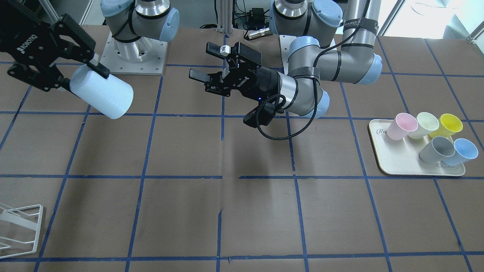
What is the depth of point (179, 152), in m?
0.893
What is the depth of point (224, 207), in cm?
80.1
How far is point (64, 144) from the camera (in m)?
0.882
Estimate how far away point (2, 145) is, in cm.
86.7
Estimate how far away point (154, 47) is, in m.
1.107
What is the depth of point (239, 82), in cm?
55.8
